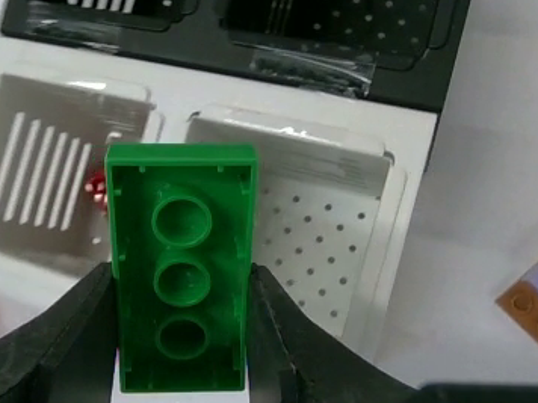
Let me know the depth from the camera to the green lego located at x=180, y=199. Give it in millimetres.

I'd say 129 mm.

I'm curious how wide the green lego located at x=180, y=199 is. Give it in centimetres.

Something like 3.0 cm.

